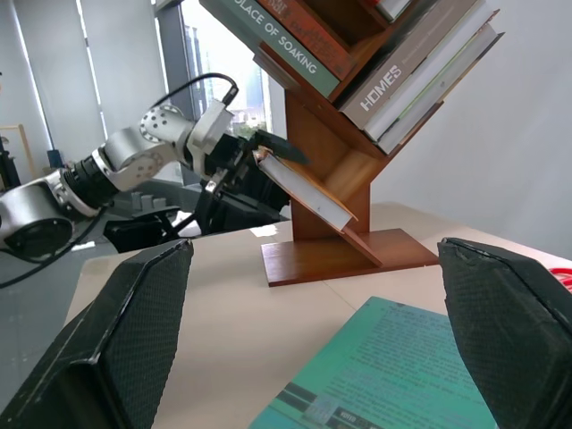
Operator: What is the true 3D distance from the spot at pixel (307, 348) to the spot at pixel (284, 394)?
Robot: 9.6 centimeters.
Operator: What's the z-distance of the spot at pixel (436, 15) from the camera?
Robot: 42.5 centimeters.
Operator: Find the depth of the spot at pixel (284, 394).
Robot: 29.5 centimeters.
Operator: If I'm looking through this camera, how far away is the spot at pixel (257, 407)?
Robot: 31.9 centimeters.
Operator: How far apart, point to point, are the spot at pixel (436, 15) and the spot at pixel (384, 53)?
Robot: 7.1 centimeters.
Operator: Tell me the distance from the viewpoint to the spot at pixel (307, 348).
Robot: 38.8 centimeters.
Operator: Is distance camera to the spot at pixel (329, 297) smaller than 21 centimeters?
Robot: No.
